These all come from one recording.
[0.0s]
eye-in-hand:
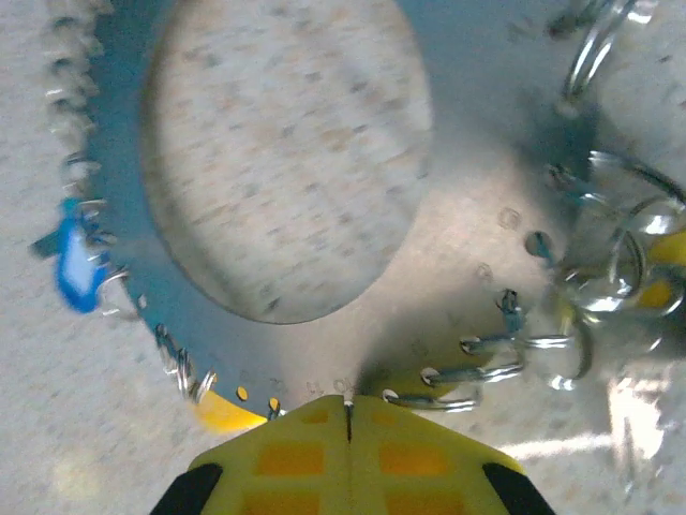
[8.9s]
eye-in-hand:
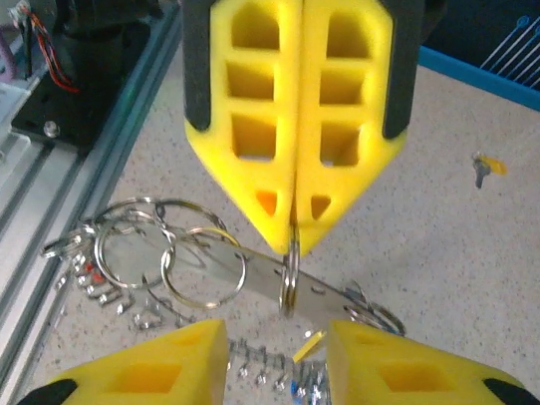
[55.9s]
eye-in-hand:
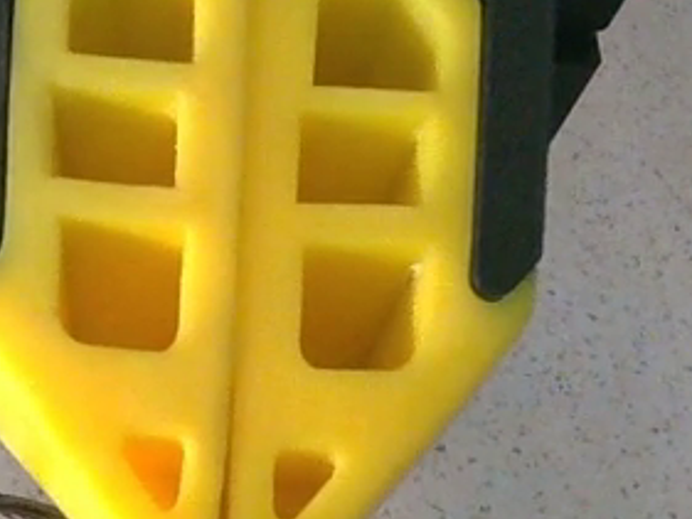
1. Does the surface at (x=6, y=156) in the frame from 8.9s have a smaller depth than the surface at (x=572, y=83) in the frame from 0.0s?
no
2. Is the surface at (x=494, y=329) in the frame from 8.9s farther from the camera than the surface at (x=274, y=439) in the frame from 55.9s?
yes
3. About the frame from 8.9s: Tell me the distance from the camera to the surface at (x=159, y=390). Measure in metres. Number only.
0.073
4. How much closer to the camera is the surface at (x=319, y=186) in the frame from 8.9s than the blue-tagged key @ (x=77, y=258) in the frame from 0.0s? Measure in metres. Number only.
0.069
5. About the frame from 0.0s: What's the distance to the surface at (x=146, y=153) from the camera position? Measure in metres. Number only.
0.131
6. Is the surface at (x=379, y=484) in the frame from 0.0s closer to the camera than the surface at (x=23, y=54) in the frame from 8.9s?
yes
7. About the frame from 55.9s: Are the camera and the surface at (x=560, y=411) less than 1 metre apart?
yes
